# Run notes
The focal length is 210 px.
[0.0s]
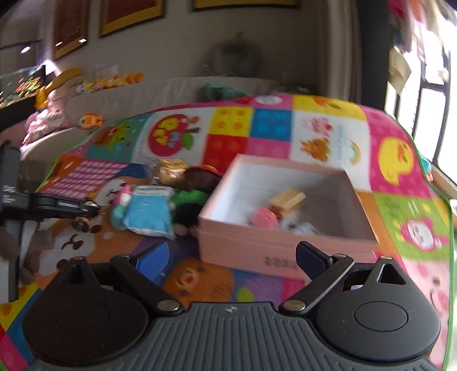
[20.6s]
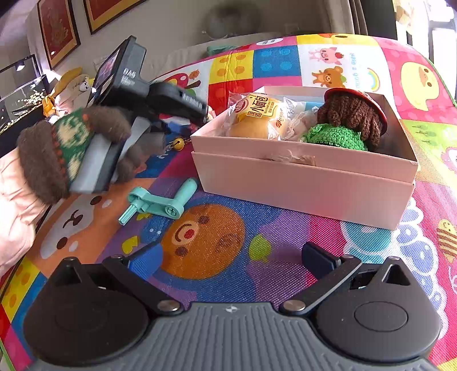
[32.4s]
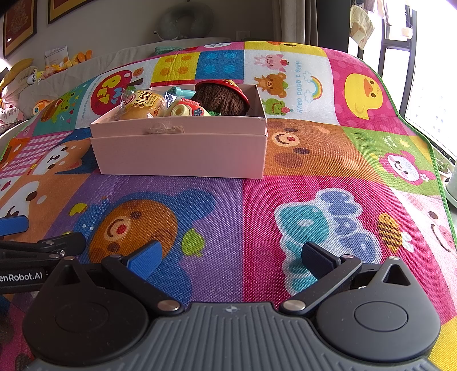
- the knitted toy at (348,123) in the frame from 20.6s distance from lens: 16.0 cm
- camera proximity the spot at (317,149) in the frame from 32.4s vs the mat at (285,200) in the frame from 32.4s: the mat at (285,200) in the frame from 32.4s
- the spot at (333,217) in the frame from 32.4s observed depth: 17.8 cm
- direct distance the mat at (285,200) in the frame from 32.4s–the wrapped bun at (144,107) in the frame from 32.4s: 18.7 cm
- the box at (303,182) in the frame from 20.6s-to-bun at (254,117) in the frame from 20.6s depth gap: 2.8 cm
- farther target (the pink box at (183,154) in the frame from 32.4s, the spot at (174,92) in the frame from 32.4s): the spot at (174,92) in the frame from 32.4s
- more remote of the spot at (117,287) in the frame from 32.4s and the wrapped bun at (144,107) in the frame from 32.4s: the wrapped bun at (144,107) in the frame from 32.4s
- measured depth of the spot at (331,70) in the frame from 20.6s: 33.5 cm
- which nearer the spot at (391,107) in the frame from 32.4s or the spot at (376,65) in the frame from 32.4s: the spot at (391,107) in the frame from 32.4s
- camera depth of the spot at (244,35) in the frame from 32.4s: 96.5 cm
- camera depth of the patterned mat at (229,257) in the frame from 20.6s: 16.2 cm
